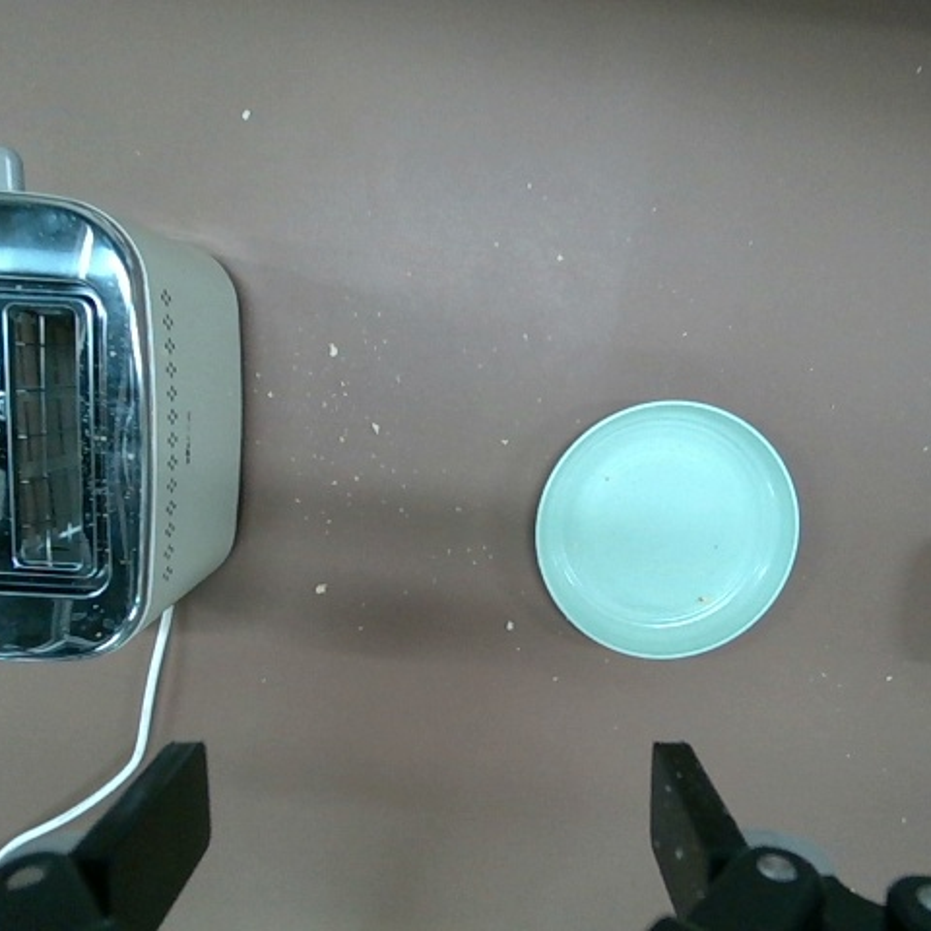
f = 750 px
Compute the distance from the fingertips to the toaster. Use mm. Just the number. 365
